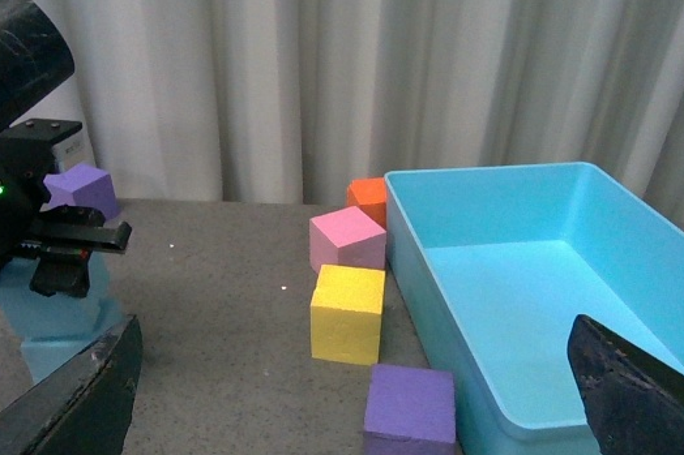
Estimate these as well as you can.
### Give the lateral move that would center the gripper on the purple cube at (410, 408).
Best guess: 2.5 inches right.

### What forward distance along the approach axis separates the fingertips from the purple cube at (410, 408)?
Close to 6.3 inches.

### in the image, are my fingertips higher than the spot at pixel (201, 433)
Yes.

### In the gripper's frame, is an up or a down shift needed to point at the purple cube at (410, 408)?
It's down in the gripper's frame.

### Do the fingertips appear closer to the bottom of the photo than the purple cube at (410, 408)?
No.

